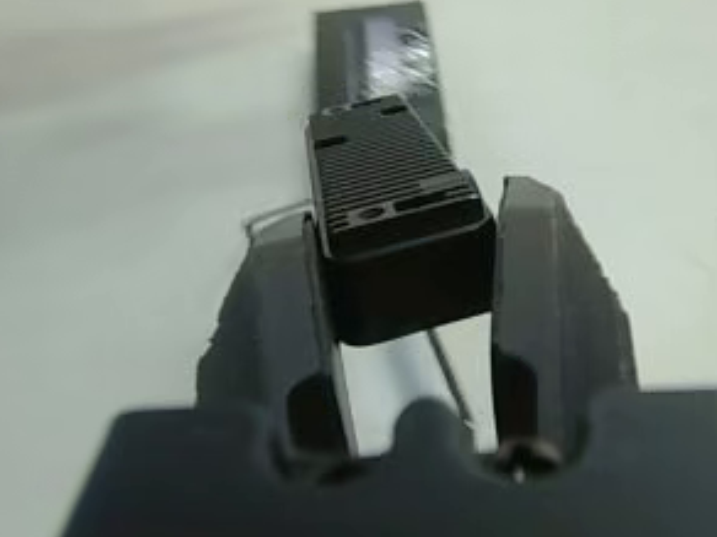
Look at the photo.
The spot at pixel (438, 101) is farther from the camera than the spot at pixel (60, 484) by 5 cm.
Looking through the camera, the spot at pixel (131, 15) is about 41 cm away.
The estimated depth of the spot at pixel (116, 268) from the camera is 29 cm.
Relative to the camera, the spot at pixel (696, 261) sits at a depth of 26 cm.
